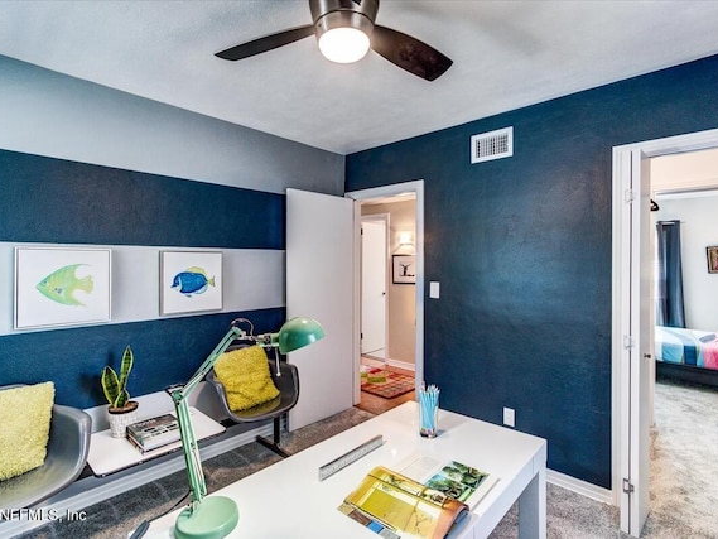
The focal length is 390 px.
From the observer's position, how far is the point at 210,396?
9.75ft

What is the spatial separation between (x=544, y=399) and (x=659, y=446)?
1311 millimetres

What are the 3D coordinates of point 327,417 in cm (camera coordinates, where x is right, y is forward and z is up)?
(-30, 360, -138)

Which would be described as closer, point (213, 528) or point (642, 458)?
point (213, 528)

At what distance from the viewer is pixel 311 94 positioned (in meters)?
2.53

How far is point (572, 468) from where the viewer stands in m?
2.54

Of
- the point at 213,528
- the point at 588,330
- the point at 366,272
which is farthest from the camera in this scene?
the point at 366,272

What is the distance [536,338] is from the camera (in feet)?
8.84

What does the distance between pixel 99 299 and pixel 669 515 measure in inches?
141

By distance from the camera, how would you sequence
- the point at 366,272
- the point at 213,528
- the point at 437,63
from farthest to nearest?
the point at 366,272 → the point at 437,63 → the point at 213,528

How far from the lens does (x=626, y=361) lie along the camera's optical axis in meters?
2.19

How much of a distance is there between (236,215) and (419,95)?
5.40 ft

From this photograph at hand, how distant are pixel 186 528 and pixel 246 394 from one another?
1755 millimetres

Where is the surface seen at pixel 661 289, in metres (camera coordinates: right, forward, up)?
(4.59, 5.96, -0.31)

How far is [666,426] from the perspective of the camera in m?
3.52

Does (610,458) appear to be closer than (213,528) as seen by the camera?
No

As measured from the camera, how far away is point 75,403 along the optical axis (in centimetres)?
227

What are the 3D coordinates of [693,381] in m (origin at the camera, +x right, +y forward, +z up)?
(3.91, 4.61, -1.31)

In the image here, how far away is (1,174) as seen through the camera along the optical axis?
2035 millimetres

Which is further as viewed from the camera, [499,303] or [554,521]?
[499,303]

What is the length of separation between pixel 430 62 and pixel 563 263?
63.8 inches

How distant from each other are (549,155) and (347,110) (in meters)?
1.43

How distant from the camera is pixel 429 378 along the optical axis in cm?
326
